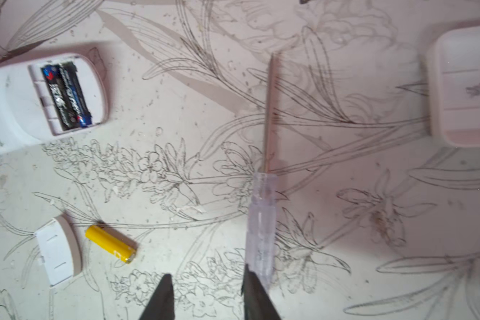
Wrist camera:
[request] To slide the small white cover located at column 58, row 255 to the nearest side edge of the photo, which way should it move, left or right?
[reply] left
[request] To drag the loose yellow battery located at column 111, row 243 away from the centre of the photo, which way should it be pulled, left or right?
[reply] left
